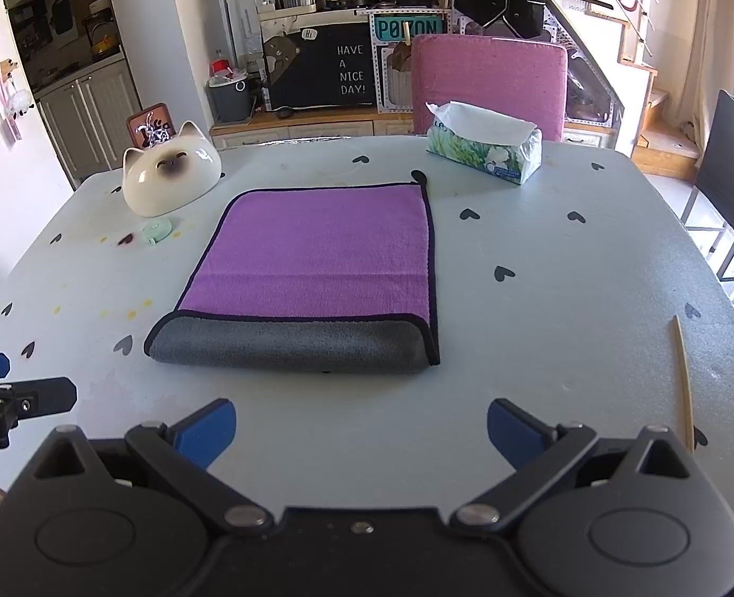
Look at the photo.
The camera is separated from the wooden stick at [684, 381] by 29.6 centimeters.
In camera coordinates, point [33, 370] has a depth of 37.0 centimeters.
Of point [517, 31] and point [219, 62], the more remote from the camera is point [219, 62].
